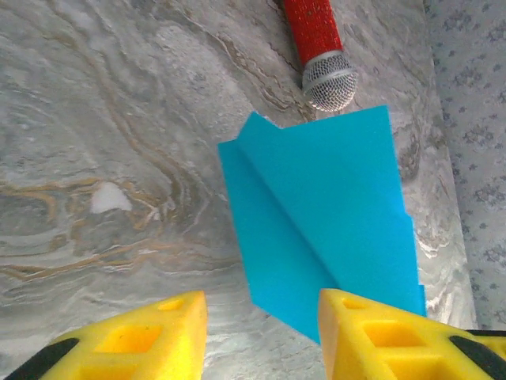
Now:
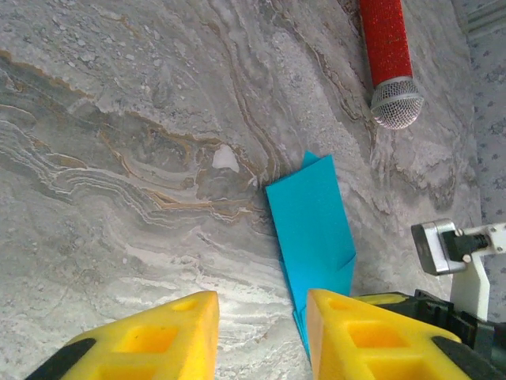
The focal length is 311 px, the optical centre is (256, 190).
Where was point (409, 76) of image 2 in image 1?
[338, 50]
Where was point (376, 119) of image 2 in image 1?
[311, 103]
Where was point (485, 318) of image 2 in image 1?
hidden
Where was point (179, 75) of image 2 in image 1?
[20, 112]
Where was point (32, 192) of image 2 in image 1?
out of view
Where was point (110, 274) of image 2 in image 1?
out of view
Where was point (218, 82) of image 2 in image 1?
[84, 108]
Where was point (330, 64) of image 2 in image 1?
[243, 51]
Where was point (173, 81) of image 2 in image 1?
[13, 121]
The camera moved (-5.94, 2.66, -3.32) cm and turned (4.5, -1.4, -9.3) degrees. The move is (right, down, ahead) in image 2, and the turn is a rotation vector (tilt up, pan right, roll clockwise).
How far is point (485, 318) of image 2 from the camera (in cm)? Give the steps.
Same point in image 1: hidden, so can't triangulate
Depth ≈ 21.2 cm
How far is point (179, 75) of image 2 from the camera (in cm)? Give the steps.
Same point in image 1: (20, 112)
Lens distortion: small
With the camera's turn undone = (20, 112) rotated by (-4.5, 1.4, 9.3) degrees = (49, 104)
Disparity in x = 49 - 179 = -130 px
Pixels from centre = 49 - 256 = -207 px
Depth = (focal length × move right - pixels from centre × move ahead) / disparity = (311 × (-5.94) - (-207) × (-3.32)) / (-130) = (-1847.34 - 687.24) / (-130) = -2534.58 / (-130) = 19.5 cm
